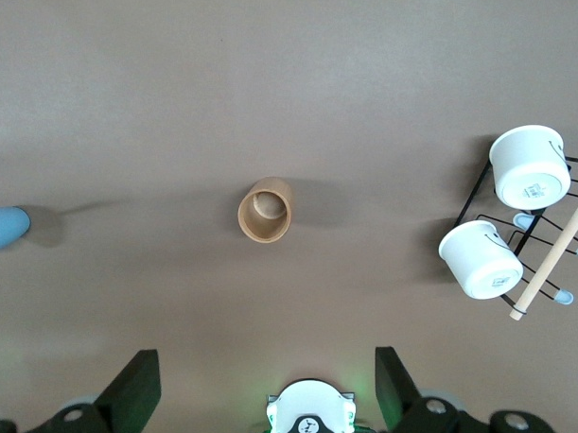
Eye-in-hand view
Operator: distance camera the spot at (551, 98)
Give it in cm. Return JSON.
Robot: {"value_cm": 59.4}
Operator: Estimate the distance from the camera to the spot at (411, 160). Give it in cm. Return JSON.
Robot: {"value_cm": 63.3}
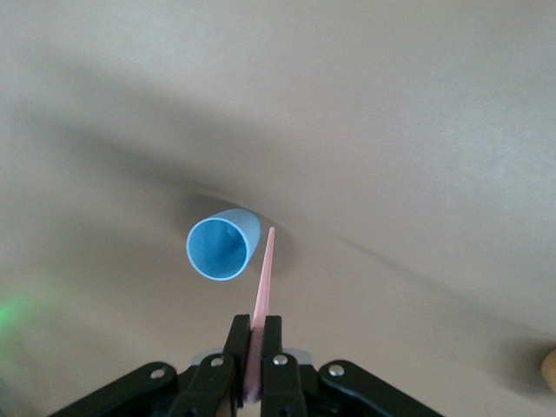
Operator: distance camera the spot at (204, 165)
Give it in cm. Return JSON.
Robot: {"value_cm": 48.8}
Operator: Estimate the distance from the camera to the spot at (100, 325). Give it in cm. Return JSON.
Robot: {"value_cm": 59.3}
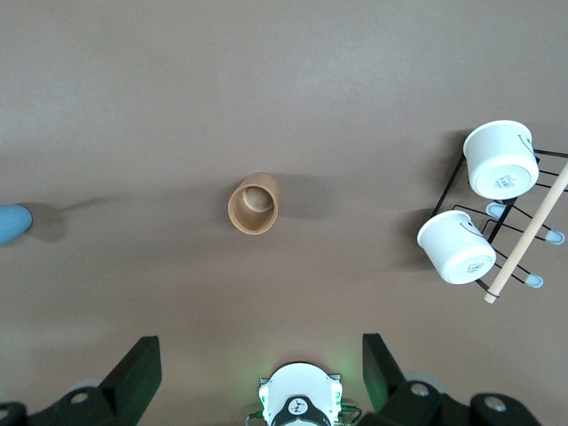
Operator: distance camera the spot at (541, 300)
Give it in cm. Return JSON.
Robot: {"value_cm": 70.4}
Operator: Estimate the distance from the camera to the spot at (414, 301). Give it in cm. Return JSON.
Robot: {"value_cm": 71.6}
